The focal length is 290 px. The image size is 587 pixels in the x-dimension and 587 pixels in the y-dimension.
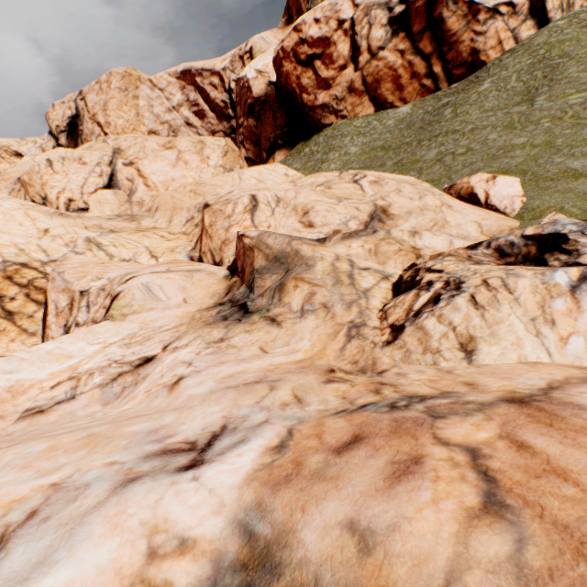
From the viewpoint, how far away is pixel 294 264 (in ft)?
32.6

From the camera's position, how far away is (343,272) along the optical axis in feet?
28.6

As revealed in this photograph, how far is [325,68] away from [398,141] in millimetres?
15245

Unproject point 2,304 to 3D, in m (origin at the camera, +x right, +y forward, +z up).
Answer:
(-12.53, 12.63, -0.49)

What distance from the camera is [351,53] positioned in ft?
102

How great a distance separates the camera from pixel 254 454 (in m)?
2.96

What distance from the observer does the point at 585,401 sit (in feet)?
8.70

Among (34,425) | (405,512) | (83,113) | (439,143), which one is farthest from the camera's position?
(83,113)

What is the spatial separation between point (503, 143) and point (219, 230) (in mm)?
16903

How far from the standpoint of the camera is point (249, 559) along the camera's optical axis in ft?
6.61

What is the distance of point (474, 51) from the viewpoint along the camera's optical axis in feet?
90.9

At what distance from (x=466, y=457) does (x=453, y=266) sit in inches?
200

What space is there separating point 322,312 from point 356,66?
113ft

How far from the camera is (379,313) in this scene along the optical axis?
670 centimetres

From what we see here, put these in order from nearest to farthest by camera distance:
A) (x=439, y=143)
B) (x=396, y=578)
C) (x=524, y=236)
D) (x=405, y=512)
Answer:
1. (x=396, y=578)
2. (x=405, y=512)
3. (x=524, y=236)
4. (x=439, y=143)

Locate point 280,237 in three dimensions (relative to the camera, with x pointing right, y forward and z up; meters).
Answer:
(-0.49, 10.87, 2.09)

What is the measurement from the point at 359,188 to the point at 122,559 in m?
15.6

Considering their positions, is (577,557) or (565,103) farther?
(565,103)

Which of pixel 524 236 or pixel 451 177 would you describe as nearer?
pixel 524 236

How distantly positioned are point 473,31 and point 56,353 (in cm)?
3952

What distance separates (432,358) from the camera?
193 inches

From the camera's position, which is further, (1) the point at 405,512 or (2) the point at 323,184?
(2) the point at 323,184

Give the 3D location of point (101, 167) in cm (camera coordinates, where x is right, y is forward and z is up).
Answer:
(-1809, 2762, 1187)
